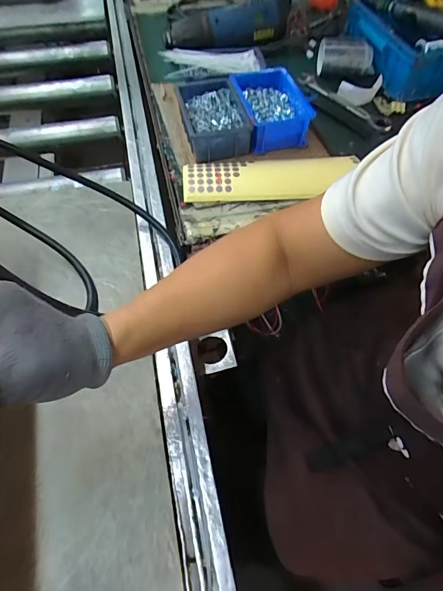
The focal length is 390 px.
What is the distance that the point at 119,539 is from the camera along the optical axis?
1.118ft

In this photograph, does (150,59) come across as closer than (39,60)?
Yes

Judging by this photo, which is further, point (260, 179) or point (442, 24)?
point (442, 24)

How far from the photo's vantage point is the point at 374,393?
0.490 meters

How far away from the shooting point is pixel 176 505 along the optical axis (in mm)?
360

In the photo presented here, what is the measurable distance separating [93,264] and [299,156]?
0.357 metres

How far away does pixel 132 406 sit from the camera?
410 mm

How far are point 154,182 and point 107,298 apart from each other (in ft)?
0.728

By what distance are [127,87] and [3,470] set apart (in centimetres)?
70.7

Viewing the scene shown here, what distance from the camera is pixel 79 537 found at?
343mm

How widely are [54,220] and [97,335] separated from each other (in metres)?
0.353

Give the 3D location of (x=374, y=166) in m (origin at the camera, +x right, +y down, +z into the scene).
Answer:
(0.114, -0.096, 0.290)

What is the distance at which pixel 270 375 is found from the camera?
661mm

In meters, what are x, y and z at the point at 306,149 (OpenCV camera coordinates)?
(0.136, -0.234, 0.620)

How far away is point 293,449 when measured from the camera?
55.4 centimetres

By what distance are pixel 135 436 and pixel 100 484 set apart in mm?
52

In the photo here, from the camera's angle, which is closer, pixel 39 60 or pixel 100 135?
pixel 100 135

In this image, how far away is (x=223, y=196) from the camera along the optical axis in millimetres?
550

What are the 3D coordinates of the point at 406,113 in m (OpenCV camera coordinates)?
(0.338, -0.332, 0.706)

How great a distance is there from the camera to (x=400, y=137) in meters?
0.273

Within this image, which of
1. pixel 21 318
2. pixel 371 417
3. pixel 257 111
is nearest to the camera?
pixel 21 318

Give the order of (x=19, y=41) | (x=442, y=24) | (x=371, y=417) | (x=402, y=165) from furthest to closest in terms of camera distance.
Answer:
(x=19, y=41), (x=442, y=24), (x=371, y=417), (x=402, y=165)

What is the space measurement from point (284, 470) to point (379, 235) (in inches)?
15.12
